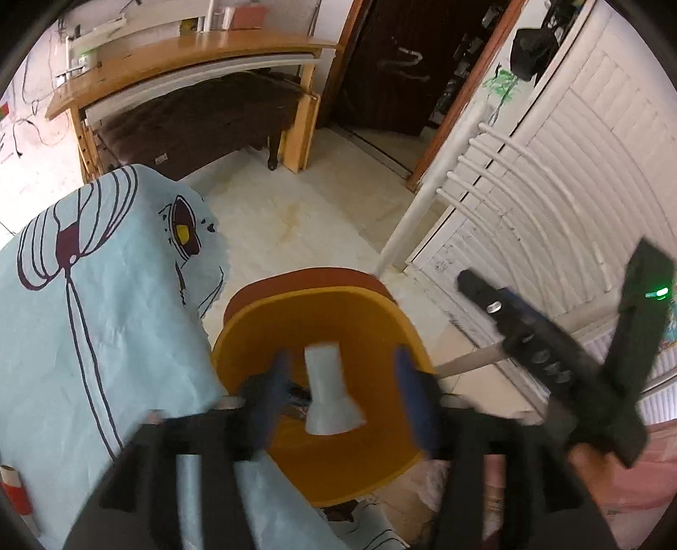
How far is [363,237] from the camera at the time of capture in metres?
1.209

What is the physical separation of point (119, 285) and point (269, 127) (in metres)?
1.112

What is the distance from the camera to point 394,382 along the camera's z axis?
309 millimetres

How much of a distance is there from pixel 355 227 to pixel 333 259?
0.780 feet

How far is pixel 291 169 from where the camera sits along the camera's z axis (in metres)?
1.325

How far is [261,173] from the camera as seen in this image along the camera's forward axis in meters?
1.266

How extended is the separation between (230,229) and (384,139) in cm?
139.0

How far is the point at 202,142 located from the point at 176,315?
2.921ft

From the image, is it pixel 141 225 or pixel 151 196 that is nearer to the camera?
pixel 141 225

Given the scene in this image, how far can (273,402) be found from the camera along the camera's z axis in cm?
8.7

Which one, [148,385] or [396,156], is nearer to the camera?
[148,385]

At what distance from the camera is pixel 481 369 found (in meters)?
0.988

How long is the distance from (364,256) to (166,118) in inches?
39.04

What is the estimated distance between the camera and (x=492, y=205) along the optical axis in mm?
337

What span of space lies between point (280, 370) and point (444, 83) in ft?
7.373

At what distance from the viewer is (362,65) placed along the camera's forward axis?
1.302 meters

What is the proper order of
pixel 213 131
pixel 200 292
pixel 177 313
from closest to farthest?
pixel 177 313, pixel 200 292, pixel 213 131

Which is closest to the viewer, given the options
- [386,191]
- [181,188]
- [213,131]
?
[181,188]

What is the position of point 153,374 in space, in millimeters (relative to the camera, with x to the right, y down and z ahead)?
(-90, 46, 96)

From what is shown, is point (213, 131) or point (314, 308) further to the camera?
point (213, 131)

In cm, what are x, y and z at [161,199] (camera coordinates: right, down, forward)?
(-18.4, -8.1, 21.7)

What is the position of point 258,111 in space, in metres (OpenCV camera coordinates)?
(-0.318, -0.652, 0.855)

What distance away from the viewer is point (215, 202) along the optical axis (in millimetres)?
1085
